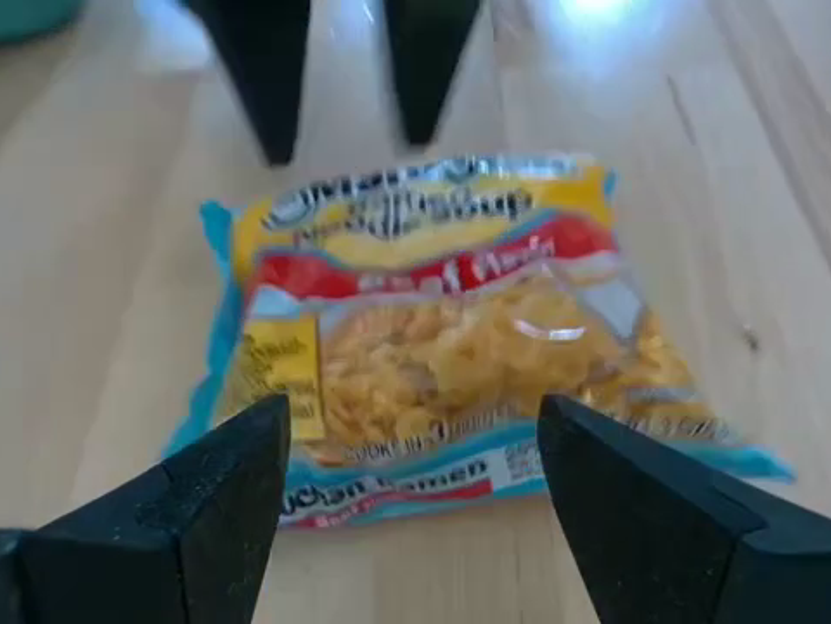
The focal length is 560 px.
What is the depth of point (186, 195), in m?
0.234
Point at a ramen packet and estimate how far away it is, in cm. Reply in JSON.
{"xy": [433, 302], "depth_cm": 14.5}
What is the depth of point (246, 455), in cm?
7.9
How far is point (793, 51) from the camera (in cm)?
23.2
